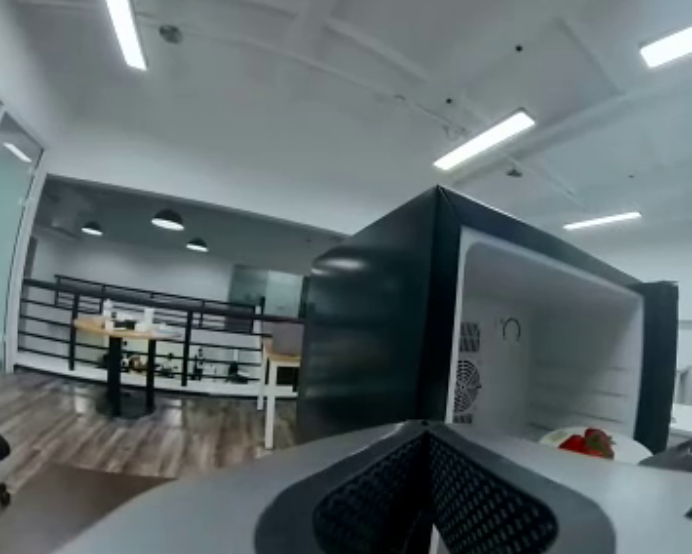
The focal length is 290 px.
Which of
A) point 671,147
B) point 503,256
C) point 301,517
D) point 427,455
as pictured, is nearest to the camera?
point 301,517

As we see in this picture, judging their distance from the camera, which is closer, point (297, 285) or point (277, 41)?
point (277, 41)

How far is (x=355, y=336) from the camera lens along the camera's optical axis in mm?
260

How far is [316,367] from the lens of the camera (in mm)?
369

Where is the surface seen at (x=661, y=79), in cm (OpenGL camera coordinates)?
(275.1, 191.4, -140.1)

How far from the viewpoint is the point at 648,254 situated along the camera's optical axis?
3.08 metres

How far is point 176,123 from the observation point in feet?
10.17

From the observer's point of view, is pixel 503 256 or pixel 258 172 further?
pixel 258 172

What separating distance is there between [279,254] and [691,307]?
20.265 feet

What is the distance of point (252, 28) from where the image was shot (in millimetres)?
2539

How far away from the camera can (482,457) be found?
0.241 ft

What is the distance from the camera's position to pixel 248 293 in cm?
432.1

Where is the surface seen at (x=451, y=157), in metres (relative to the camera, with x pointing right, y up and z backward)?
(1.039, 1.254, -2.766)

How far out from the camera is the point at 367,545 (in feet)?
0.23

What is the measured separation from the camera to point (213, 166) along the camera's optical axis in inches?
128.62

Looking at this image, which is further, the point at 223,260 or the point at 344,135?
the point at 223,260

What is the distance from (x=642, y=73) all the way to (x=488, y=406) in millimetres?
3357

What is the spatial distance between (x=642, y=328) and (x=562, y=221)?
5169mm

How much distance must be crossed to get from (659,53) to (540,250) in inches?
86.89

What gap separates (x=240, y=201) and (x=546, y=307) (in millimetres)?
3453

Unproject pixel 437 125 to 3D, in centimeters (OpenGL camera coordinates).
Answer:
(108.8, 194.1, -336.7)

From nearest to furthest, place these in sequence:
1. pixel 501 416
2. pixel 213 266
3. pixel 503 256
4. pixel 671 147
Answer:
pixel 503 256
pixel 501 416
pixel 671 147
pixel 213 266

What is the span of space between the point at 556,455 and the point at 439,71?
3.50m
